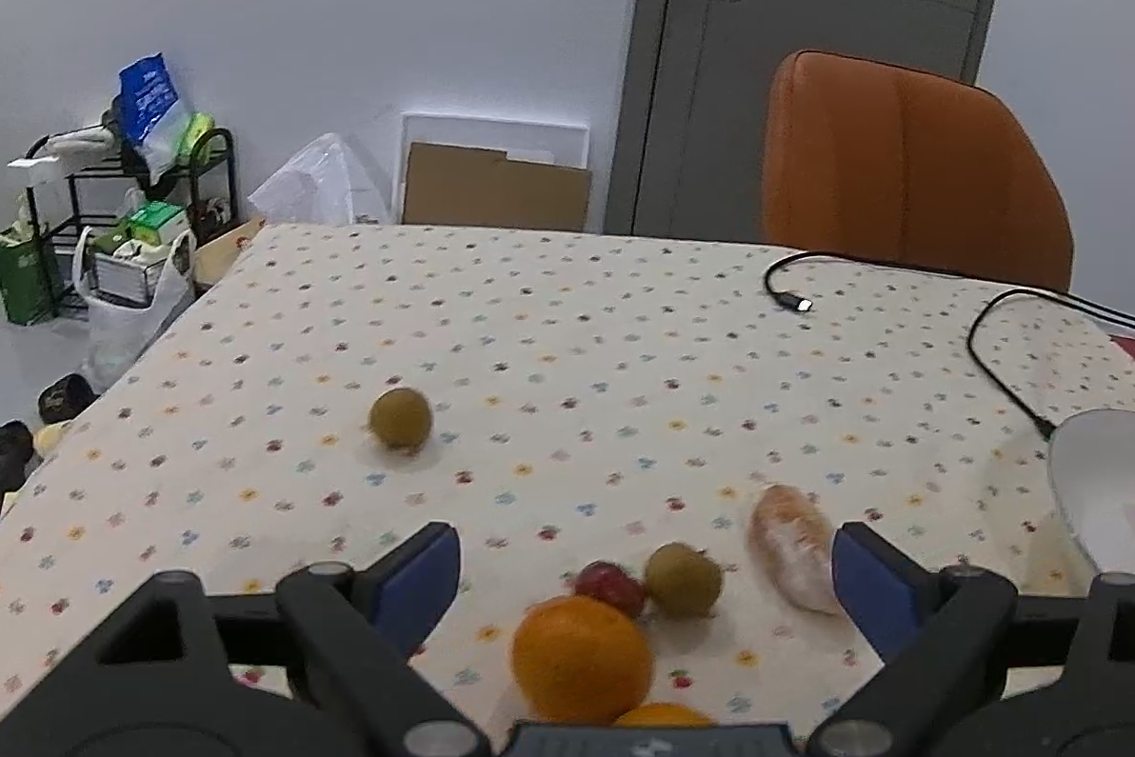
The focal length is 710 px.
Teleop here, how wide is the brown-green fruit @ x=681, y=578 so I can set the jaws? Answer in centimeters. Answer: About 2.8 cm
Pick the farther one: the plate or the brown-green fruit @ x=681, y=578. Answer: The plate
